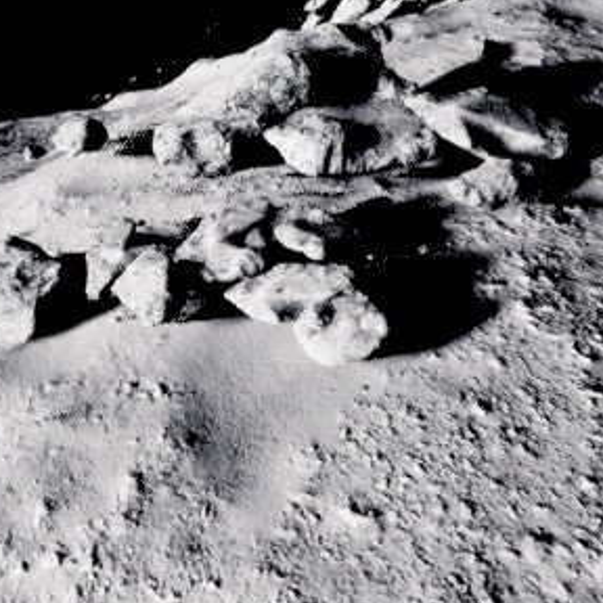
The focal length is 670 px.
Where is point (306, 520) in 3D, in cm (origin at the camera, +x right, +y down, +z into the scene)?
(3, 95, 281)

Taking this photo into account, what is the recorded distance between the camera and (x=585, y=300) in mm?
3800

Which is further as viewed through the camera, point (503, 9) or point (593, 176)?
point (503, 9)

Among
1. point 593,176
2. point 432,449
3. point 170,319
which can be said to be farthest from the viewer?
point 593,176

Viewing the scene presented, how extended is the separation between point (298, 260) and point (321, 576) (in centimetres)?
250

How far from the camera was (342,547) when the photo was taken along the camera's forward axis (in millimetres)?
2664

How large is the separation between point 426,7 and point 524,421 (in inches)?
545

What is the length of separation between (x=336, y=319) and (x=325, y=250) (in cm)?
66

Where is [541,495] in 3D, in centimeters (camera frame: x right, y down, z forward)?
(103, 83, 271)

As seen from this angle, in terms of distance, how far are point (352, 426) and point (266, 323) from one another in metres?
1.07

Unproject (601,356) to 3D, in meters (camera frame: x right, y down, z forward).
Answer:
(1.59, 0.30, 3.37)

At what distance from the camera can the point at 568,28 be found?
7788 millimetres

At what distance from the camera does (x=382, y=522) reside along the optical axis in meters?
2.73

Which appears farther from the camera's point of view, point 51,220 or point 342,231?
point 51,220

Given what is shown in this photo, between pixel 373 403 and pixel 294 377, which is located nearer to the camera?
pixel 373 403

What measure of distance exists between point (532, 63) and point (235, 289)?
487 centimetres

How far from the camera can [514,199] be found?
475 centimetres

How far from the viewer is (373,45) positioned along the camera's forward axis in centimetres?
549

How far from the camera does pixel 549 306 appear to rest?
3803 mm

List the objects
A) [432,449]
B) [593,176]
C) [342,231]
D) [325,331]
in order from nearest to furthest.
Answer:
[432,449] < [325,331] < [342,231] < [593,176]

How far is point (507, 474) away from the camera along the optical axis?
2.83 metres

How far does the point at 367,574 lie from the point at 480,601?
45cm

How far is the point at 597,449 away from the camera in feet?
9.40
